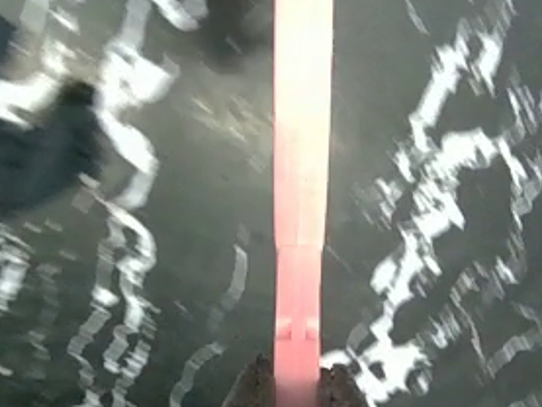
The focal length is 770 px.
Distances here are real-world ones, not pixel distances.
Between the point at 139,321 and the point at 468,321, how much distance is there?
0.520 ft

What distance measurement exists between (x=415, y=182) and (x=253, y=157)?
0.072m

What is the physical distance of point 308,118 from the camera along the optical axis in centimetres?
12.9

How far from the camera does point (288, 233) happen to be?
0.133 meters

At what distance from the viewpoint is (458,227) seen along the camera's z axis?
347mm

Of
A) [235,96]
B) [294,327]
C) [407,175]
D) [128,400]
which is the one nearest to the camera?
[294,327]

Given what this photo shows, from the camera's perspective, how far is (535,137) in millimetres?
333

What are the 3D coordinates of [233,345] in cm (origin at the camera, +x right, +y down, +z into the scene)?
(-1.7, 6.7, 35.6)

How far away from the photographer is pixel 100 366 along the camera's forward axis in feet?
1.148

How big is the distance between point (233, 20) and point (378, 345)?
0.557 ft

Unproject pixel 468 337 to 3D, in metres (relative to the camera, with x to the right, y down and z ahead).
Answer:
(0.099, 0.067, 0.375)

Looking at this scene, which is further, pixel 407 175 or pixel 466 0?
pixel 407 175

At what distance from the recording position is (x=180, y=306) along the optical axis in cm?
34.2

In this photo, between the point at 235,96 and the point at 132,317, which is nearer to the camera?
the point at 235,96

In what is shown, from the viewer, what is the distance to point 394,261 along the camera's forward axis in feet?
1.146

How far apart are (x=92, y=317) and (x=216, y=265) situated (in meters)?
0.059

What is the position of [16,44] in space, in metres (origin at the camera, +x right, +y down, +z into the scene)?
(-0.091, -0.056, 0.285)

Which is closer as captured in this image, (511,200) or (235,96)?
(235,96)

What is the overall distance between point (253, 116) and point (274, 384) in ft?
0.639

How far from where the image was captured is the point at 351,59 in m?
0.306

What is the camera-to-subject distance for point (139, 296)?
0.337 meters

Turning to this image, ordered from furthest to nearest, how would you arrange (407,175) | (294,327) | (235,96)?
(407,175) > (235,96) > (294,327)

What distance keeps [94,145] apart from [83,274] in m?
0.059
